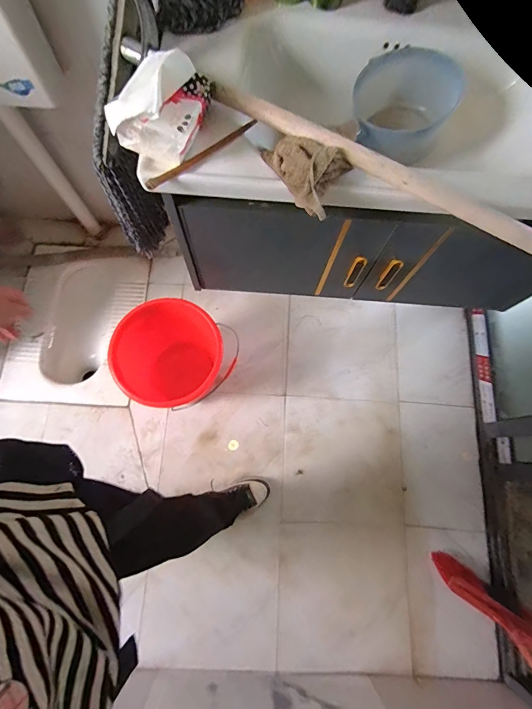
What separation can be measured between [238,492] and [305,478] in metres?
0.241

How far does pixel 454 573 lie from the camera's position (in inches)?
42.76

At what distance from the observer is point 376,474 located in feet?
3.844

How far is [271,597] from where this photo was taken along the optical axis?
1075mm

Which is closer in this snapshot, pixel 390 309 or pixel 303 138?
pixel 303 138

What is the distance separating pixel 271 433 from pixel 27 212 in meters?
1.262

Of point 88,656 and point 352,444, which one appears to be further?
point 352,444

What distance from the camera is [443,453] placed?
4.059ft

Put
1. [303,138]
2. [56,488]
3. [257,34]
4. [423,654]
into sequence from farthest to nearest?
[423,654] > [257,34] > [303,138] > [56,488]

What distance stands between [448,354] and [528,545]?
0.730 meters

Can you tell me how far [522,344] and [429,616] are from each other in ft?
2.898

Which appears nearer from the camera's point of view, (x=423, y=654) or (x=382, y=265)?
(x=382, y=265)

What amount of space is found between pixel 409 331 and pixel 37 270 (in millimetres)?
1493

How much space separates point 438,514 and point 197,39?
1410mm

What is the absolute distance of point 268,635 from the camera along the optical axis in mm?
1039

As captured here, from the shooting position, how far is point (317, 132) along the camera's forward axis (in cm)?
49.1

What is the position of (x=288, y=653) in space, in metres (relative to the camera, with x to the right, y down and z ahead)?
(0.065, 0.873, 1.025)

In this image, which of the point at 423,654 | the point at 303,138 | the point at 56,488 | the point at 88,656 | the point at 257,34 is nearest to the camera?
the point at 88,656

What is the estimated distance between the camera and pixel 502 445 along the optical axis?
3.824 ft

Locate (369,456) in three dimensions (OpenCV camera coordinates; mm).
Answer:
(352, 346, 1190)

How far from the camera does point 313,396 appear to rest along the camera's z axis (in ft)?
4.095

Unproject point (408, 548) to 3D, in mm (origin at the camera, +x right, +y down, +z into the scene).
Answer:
(475, 647, 1170)

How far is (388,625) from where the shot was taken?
1.048 metres
